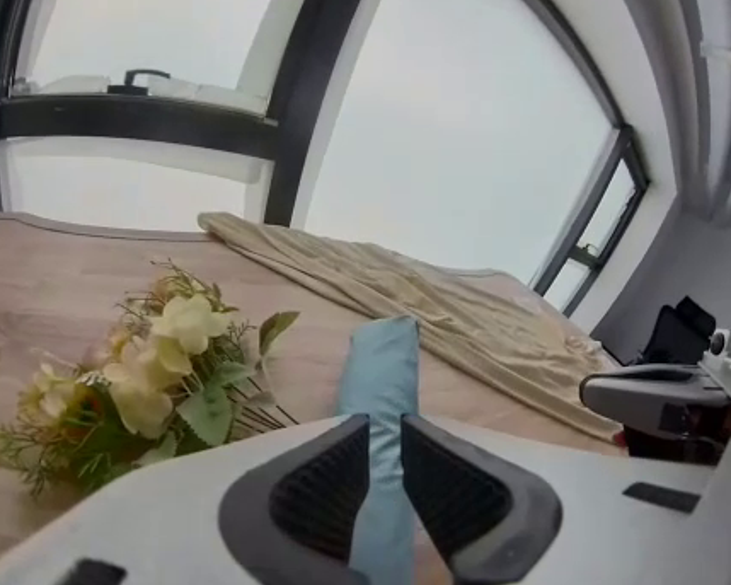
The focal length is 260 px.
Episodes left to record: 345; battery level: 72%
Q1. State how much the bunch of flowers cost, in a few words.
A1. Can't tell from the photo

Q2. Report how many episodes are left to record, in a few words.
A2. 345 episodes

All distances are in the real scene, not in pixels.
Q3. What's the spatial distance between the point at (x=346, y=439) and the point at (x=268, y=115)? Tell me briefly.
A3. 70.5 centimeters

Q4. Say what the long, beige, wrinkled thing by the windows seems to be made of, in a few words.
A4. Fabric

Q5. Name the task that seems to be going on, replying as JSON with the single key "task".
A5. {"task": "gripping or picking up a light blue, long object from a wooden surface"}

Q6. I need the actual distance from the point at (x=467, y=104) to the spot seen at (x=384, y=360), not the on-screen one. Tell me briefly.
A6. Straight line: 96.6 centimeters.

